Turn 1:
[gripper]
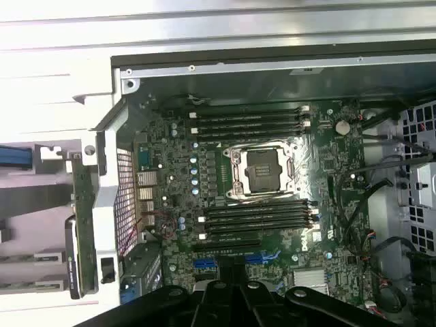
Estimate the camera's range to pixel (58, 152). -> Approx. 25.3 cm
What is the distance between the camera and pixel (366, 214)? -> Approx. 36.3 cm
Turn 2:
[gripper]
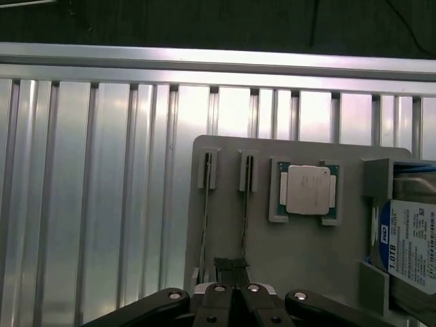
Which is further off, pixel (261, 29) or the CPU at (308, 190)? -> Pixel (261, 29)
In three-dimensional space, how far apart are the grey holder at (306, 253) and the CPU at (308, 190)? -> Approx. 5.9 cm
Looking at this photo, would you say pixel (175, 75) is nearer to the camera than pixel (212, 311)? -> No
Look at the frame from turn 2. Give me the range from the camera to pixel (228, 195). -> Approx. 24.8 cm
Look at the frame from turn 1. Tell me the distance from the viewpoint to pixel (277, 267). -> Approx. 36.1 cm
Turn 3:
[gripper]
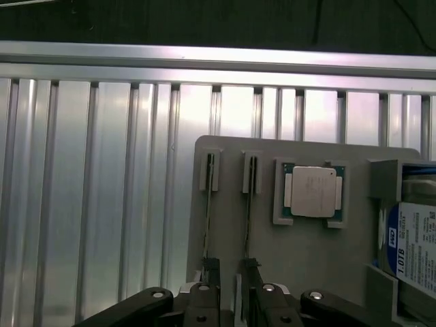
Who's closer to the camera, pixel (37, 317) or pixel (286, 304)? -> Pixel (286, 304)
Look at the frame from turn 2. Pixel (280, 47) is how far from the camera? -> Approx. 111.9 cm
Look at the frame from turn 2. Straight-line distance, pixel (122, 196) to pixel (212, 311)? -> Approx. 19.4 cm
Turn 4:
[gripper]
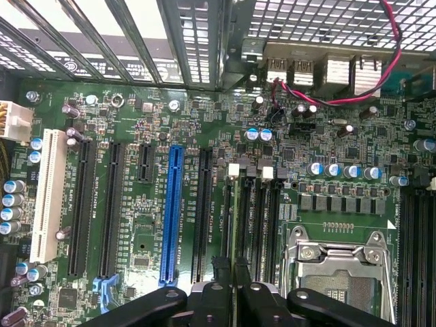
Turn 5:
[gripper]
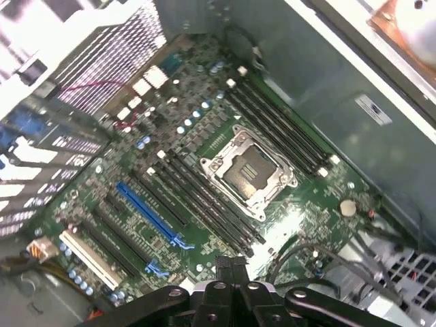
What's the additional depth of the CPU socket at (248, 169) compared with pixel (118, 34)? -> Approx. 10.1 cm
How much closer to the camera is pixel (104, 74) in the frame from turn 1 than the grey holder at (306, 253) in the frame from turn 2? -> 3.4 cm
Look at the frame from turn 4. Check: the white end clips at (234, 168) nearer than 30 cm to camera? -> Yes
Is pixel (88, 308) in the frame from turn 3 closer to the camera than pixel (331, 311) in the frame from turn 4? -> No
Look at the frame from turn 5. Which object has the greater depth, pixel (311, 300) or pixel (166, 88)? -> Pixel (166, 88)
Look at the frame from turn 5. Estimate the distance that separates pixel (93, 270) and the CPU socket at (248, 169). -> Approx. 20.8 cm
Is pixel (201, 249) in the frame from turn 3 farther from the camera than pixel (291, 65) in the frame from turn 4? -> Yes
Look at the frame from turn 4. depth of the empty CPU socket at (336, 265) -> Approx. 17.8 cm
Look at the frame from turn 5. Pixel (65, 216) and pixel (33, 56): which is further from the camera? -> Pixel (65, 216)
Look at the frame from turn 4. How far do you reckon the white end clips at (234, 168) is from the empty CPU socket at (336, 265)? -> Approx. 9.5 cm
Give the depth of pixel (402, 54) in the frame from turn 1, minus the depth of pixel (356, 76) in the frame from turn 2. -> -4.5 cm
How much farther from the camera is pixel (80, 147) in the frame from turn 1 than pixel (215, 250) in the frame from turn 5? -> 5.4 cm
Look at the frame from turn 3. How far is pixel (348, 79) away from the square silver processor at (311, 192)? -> Approx. 11.7 cm
